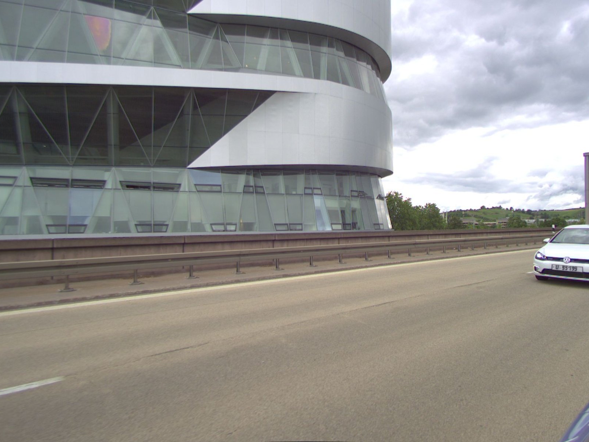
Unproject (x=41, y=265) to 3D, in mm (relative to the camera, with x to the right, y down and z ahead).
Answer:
(-4908, 834, 7328)

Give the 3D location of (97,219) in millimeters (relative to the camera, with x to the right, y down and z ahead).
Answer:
(-15736, -107, 30065)

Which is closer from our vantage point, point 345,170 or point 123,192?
point 123,192

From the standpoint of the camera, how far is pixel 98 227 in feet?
98.0

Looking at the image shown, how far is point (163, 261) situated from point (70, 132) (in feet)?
87.1

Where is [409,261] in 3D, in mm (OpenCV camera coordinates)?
(4188, 1411, 13117)

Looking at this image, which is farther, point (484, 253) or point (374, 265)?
point (484, 253)

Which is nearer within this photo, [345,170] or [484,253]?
[484,253]

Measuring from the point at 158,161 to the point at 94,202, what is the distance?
6144 millimetres

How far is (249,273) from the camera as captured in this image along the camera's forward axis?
391 inches

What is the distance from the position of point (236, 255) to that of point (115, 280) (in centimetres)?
291

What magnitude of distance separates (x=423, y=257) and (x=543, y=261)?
536 centimetres

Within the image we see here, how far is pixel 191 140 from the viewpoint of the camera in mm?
33595

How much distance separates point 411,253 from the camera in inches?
590

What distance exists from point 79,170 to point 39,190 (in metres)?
3.11

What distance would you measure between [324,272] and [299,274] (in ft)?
2.47

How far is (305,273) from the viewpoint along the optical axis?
10.4 metres

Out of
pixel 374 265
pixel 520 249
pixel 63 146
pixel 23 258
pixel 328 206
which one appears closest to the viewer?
pixel 23 258

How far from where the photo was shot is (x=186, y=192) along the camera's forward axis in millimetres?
33478

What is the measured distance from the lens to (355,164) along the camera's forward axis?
38930 millimetres

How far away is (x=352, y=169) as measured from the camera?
134 ft

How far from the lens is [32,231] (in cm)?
2830

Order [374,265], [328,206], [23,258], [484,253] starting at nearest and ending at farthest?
[23,258] < [374,265] < [484,253] < [328,206]
